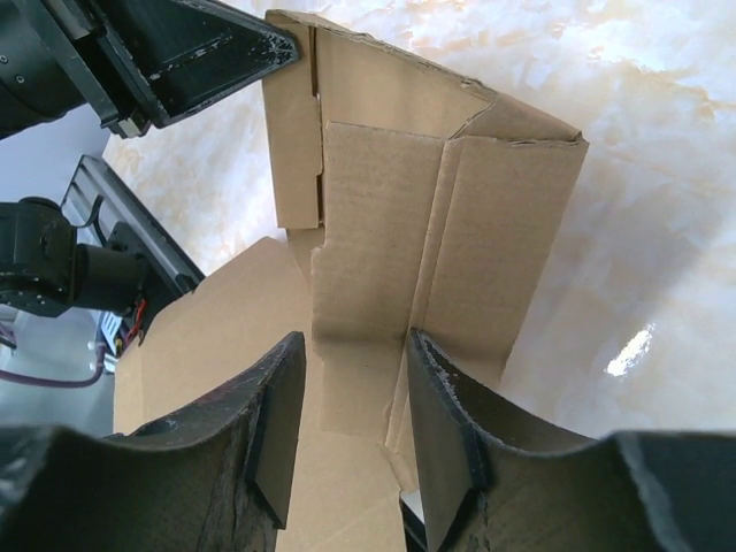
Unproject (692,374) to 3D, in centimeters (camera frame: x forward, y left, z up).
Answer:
(18.8, -13.7, -4.0)

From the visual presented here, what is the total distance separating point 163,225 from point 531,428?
483mm

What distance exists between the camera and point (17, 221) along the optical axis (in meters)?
0.365

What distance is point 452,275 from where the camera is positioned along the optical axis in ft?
0.441

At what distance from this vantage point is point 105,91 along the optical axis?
213 mm

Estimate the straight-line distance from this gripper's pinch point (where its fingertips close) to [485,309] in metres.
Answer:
0.043

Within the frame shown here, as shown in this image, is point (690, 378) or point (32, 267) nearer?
point (690, 378)

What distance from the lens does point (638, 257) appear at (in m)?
0.208

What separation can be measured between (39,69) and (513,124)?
0.736ft

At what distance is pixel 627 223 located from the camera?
0.213 metres

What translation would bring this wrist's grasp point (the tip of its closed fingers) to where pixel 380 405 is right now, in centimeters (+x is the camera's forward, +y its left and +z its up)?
(1.8, -0.8, -2.6)

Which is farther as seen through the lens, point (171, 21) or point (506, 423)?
point (171, 21)

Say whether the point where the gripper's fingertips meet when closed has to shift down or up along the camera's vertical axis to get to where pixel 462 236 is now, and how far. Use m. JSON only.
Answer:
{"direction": "up", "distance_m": 0.032}

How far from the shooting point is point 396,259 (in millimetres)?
135

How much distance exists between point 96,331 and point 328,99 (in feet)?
1.429

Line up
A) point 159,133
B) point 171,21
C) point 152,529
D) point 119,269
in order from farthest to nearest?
point 159,133
point 119,269
point 171,21
point 152,529

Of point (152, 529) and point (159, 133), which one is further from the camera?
point (159, 133)

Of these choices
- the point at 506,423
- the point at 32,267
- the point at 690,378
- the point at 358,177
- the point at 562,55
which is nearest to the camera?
the point at 506,423

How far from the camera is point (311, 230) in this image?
31.5 cm

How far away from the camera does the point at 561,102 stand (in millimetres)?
243

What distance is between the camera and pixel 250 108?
1.383 ft

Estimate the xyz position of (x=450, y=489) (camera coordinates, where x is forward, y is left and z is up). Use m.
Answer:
(0.076, -0.014, -0.036)

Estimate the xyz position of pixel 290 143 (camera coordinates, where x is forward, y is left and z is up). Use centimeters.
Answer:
(27.8, 4.8, 8.4)

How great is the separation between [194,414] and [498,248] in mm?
90

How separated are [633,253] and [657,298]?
0.076 ft

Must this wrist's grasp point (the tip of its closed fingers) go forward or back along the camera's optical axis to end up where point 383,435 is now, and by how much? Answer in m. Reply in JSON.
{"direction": "forward", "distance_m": 0.024}

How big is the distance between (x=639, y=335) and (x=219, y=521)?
0.201m
